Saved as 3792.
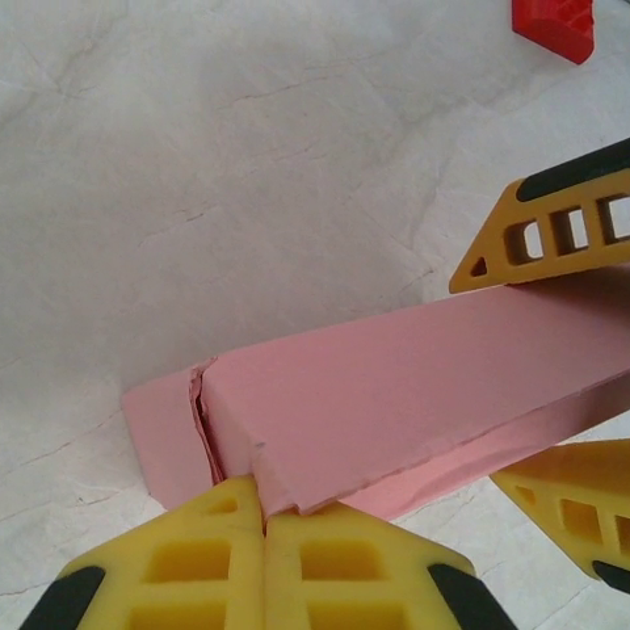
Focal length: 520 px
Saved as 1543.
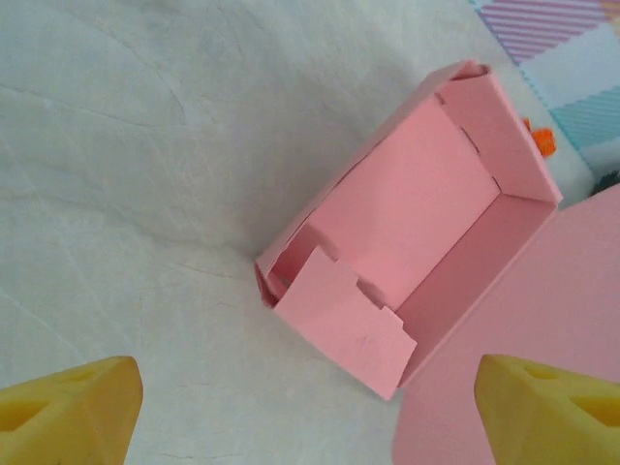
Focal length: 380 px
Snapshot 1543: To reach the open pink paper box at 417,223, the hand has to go right.
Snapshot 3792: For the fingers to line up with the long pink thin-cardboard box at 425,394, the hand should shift 3 centimetres right.
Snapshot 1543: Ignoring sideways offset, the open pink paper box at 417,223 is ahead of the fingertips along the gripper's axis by 15 centimetres.
